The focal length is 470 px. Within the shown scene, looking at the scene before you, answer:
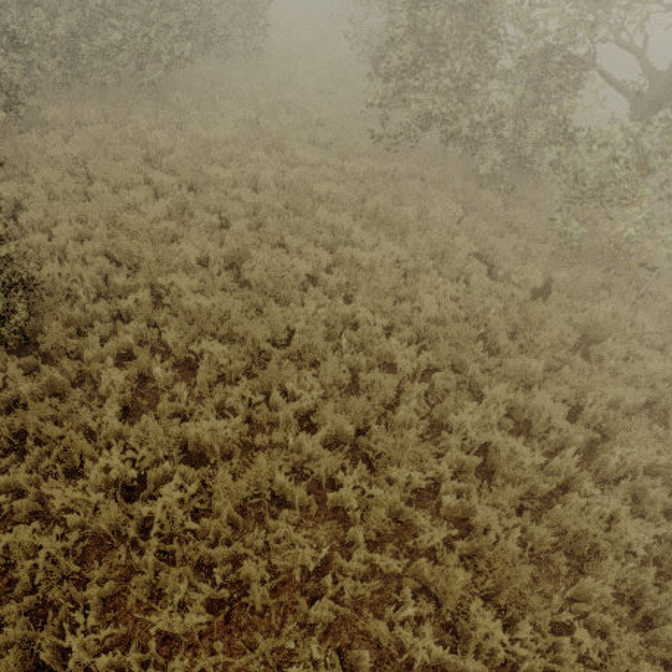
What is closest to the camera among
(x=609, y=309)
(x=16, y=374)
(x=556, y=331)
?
(x=16, y=374)

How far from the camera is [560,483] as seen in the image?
5847 mm

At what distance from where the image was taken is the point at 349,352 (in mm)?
6997

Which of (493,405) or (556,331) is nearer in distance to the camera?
(493,405)

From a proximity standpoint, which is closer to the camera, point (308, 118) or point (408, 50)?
point (408, 50)

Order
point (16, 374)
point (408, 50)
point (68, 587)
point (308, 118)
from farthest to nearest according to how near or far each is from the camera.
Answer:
point (308, 118), point (408, 50), point (16, 374), point (68, 587)

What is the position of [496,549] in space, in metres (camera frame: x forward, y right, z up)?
(4.93, 1.64, -2.20)

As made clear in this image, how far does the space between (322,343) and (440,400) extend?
1.87 m

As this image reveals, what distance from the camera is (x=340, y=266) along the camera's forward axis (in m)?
8.38

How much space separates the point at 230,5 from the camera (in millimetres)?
15291

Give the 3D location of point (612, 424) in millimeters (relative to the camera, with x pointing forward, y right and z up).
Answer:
(6319, 3585, -1150)

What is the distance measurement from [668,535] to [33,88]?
1555 centimetres

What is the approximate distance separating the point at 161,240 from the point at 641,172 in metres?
7.82

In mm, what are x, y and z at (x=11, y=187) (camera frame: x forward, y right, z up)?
(8367, -5983, 2730)

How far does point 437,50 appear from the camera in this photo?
10.1m

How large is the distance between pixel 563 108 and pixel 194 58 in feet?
37.3

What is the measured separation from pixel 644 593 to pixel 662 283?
5.99 metres

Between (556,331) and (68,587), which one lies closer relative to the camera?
(68,587)

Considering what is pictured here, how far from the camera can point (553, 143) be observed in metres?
9.16

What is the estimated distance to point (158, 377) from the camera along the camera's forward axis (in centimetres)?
599

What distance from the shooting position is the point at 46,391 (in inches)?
227

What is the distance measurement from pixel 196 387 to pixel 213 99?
10743 millimetres

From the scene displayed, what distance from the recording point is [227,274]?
815 centimetres
